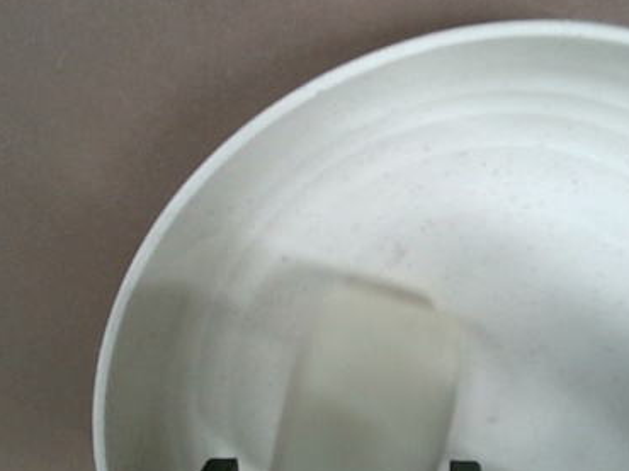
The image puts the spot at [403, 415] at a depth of 167 millimetres.
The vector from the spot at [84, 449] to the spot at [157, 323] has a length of 51 millimetres.
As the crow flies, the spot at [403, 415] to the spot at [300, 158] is 70 millimetres.
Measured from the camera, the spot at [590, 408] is 170 millimetres away.
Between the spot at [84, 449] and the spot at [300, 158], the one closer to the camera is the spot at [300, 158].
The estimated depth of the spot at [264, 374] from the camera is 175 millimetres.
